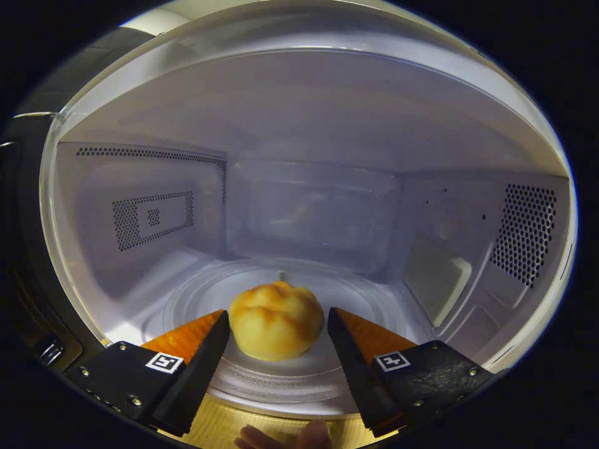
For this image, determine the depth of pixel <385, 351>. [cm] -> 8.1 cm
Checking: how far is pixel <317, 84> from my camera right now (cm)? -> 8.0 cm
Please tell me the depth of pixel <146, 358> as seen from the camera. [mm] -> 53 mm
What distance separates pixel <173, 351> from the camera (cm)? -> 7.0 cm
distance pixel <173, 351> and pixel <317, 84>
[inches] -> 6.9 in
